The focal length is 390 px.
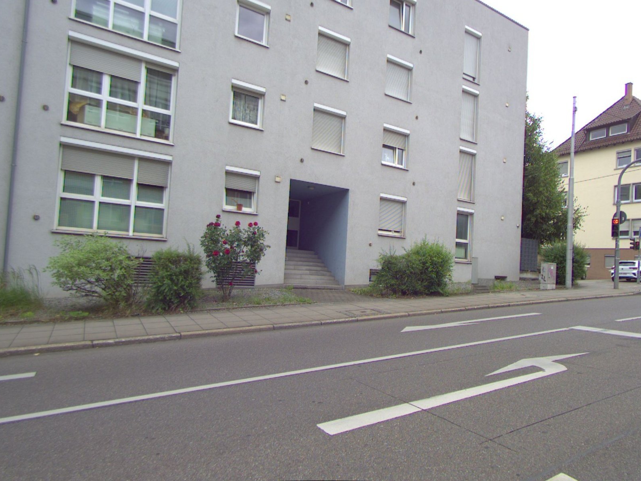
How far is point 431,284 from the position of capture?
530 inches

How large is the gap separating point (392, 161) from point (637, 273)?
2450 centimetres

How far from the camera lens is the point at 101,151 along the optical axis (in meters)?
11.1

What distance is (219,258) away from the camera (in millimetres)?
10735

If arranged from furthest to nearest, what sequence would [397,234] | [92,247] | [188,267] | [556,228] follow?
[556,228] > [397,234] > [188,267] > [92,247]

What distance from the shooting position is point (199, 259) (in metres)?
9.84

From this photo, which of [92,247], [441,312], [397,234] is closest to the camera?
[92,247]

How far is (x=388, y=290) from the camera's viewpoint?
12.9 meters

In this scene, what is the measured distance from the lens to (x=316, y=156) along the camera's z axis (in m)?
14.3

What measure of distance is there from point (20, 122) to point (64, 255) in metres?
3.96

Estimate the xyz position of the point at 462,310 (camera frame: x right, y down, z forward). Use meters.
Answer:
(3.79, 1.80, 10.46)

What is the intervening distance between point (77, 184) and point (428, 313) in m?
9.98

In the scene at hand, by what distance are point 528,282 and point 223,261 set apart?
43.0 ft

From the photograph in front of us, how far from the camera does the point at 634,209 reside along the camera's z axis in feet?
106

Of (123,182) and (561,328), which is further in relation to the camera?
(123,182)

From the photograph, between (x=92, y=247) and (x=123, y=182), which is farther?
(x=123, y=182)

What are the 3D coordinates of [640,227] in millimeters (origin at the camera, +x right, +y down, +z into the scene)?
(26489, -992, 32299)

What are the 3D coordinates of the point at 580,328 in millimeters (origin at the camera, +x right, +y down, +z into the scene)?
(5207, 1691, 7812)

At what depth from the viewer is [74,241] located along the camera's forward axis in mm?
9194

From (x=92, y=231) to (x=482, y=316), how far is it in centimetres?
1037

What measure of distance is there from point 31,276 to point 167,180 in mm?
4187

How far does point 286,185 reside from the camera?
1372 cm
